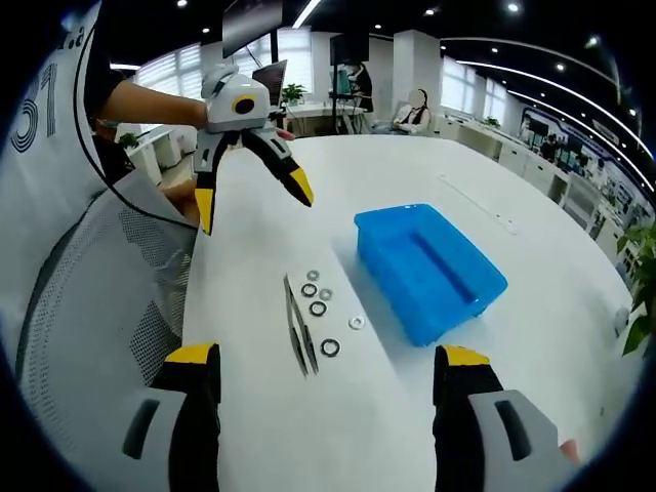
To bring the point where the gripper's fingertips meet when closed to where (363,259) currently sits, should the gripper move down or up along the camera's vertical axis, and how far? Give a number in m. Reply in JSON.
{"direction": "up", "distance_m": 0.051}

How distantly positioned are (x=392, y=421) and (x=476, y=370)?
0.111 metres

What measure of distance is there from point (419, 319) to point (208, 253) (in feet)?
0.943

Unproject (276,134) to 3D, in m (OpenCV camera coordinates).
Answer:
(-0.070, -0.154, 0.251)

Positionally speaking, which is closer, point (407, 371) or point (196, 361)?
point (196, 361)

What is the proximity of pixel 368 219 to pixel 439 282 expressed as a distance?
119 mm

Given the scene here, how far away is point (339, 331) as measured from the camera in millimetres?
204

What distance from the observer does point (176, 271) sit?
0.279 m

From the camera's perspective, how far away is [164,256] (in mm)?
262

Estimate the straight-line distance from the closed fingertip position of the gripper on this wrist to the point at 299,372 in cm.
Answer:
7.2

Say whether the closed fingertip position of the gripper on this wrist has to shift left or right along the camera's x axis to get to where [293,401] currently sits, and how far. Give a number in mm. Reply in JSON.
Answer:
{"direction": "left", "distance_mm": 34}

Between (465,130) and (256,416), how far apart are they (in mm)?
3504

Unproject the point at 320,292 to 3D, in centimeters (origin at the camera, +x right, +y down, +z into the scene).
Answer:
(-1.0, 4.6, 24.0)

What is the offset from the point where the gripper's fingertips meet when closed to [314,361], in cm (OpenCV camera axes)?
(-1.8, 3.9, 5.5)

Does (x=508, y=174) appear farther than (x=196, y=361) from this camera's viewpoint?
Yes

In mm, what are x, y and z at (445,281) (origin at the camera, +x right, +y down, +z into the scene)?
(147, 38, 246)

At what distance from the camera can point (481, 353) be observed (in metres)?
0.172

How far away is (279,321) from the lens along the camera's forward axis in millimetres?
211

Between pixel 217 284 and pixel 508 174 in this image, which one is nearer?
pixel 217 284

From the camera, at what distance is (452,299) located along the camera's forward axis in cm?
22.5

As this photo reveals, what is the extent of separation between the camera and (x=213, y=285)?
243mm

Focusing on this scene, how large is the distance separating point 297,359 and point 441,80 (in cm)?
518.5

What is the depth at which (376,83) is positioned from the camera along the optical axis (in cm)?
354.0

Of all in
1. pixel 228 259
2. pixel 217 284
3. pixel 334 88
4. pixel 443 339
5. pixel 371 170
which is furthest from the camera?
pixel 334 88

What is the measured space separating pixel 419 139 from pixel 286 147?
88.4 cm

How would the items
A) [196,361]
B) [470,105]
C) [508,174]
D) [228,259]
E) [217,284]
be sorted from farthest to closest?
[470,105]
[508,174]
[228,259]
[217,284]
[196,361]

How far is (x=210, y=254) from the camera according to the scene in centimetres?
28.4
